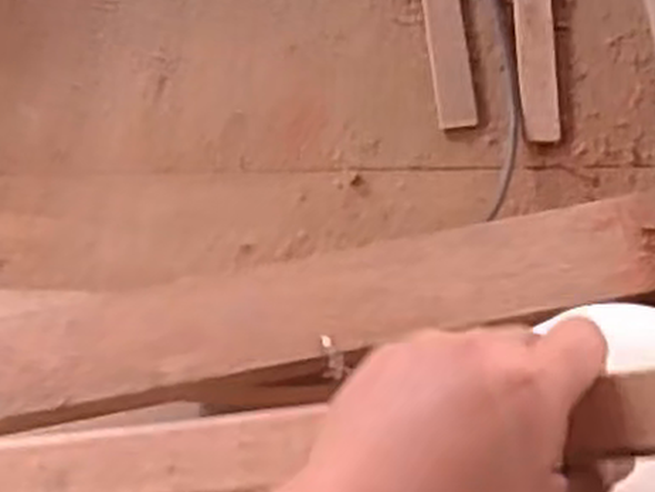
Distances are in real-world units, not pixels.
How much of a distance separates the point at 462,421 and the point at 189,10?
594mm

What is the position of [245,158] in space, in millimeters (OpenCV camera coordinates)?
(-64, -72, 824)

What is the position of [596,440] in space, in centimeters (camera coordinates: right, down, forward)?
(10.2, 7.3, 38.5)

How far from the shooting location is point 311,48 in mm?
843

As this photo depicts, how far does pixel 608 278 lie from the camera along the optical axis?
57.0 centimetres

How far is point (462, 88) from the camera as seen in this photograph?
809 mm

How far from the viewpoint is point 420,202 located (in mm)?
780

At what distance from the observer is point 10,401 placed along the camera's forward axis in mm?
607

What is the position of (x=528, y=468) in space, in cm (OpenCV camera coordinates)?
(7.0, 7.7, 35.9)

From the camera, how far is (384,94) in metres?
0.820

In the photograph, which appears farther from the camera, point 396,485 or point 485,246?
point 485,246

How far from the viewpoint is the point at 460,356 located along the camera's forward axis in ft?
1.226

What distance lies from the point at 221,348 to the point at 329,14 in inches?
14.30

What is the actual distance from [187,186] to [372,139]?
150 millimetres

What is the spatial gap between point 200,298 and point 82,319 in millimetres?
69

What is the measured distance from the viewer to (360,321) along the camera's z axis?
584 millimetres

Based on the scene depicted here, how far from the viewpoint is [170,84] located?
0.849m

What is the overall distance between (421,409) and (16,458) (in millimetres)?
212

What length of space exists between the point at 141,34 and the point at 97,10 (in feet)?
0.152
